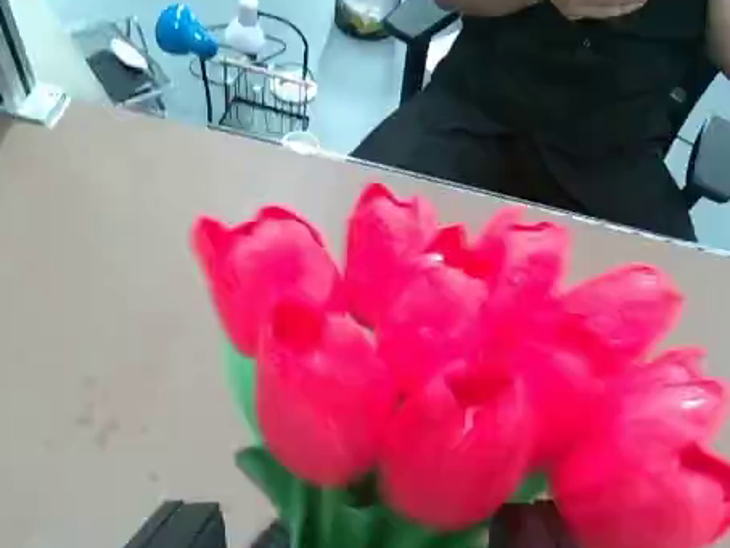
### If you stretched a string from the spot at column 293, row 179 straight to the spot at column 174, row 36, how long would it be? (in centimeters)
100.3cm

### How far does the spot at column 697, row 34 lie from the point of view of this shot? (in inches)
36.2in

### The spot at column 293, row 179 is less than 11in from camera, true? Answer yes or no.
no

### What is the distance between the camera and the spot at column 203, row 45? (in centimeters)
149.8cm

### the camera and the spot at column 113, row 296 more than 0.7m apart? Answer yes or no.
no

